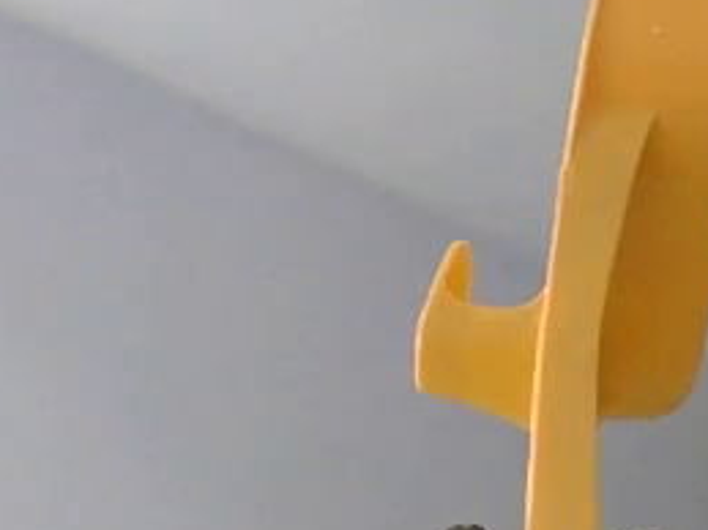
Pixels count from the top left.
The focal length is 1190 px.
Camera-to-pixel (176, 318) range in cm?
The z-distance from the camera to pixel (176, 318) is 103.2 centimetres.
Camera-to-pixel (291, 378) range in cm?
The z-distance from the camera to pixel (291, 378) is 103.0 centimetres.
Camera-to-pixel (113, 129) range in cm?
The z-distance from the camera to pixel (113, 129) is 110.2 centimetres.
